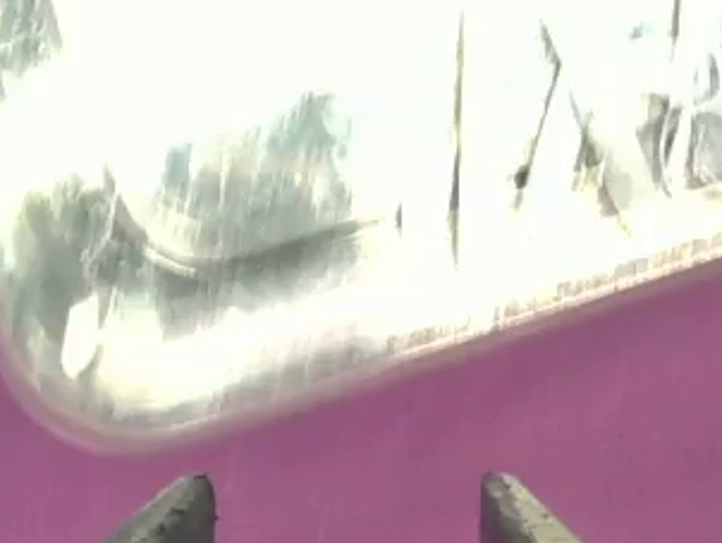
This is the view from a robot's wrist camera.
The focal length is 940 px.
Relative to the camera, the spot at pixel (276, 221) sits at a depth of 9.2 inches.
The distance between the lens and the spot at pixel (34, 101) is 8.8 inches.
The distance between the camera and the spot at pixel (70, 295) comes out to 9.1 inches.
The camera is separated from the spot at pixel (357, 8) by 9.0 inches.
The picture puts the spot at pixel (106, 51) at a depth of 8.8 inches.
